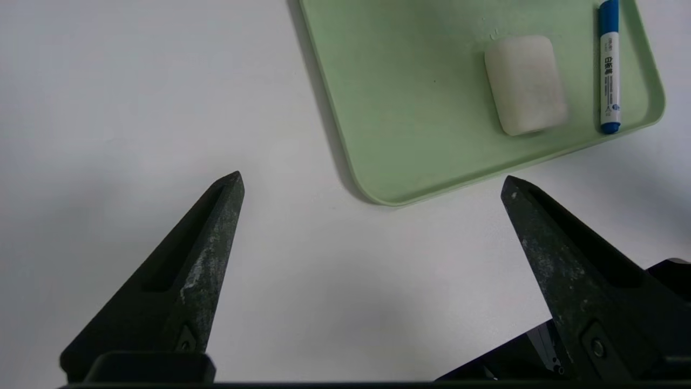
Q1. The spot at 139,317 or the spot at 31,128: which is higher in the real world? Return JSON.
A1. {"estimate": "spot at 139,317"}

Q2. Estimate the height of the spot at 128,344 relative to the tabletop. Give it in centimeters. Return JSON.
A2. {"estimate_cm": 17.9}

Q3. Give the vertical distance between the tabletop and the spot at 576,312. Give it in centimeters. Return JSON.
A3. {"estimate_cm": 18.7}

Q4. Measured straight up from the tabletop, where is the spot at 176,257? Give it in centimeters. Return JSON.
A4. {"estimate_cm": 16.1}

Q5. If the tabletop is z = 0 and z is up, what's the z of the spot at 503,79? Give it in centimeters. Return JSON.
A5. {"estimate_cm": 2.1}

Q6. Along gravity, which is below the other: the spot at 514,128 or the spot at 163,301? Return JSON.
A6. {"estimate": "spot at 514,128"}

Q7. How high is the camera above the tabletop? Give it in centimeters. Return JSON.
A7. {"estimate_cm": 25.4}

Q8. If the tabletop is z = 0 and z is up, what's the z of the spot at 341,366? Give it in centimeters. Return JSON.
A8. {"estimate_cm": 0.0}

